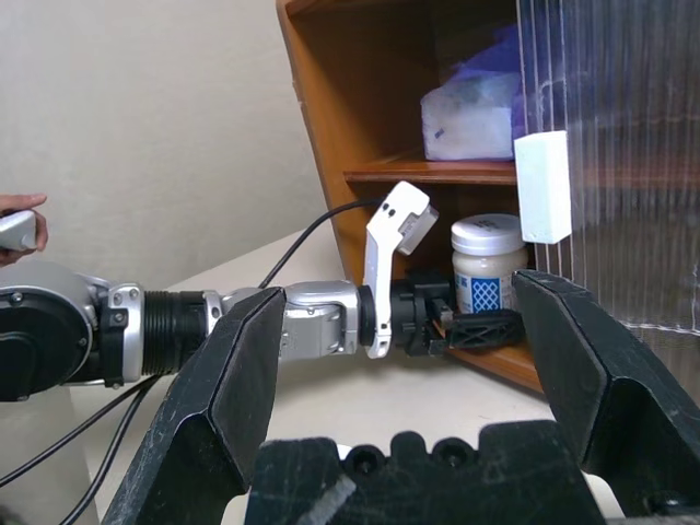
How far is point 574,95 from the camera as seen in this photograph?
0.214 metres

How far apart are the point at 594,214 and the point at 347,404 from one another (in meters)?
0.209

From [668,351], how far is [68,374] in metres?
0.316

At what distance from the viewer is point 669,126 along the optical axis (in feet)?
0.620

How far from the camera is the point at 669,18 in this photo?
178 millimetres

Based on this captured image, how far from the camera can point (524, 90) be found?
0.758ft

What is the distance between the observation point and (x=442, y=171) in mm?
294

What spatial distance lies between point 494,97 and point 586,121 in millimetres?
78

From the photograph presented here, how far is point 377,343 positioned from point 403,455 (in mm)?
254

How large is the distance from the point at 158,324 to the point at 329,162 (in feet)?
0.706

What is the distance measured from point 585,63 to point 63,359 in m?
0.307

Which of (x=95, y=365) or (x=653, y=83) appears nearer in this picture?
(x=653, y=83)

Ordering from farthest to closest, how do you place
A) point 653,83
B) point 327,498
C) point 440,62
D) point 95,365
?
point 440,62 → point 95,365 → point 653,83 → point 327,498

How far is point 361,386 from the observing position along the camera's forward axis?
0.346m

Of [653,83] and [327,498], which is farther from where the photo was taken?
[653,83]

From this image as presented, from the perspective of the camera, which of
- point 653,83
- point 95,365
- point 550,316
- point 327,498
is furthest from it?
point 95,365

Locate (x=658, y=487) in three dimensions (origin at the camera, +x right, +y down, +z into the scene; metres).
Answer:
(0.045, 0.032, 0.061)

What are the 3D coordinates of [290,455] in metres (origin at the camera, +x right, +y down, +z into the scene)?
(-0.008, 0.027, 0.060)

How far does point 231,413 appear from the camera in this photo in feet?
0.236

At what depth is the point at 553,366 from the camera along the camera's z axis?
8.7 centimetres

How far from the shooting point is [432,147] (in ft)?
1.058

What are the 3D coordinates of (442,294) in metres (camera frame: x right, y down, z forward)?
(0.072, 0.025, 0.324)

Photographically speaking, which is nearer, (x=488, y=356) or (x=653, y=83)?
(x=653, y=83)
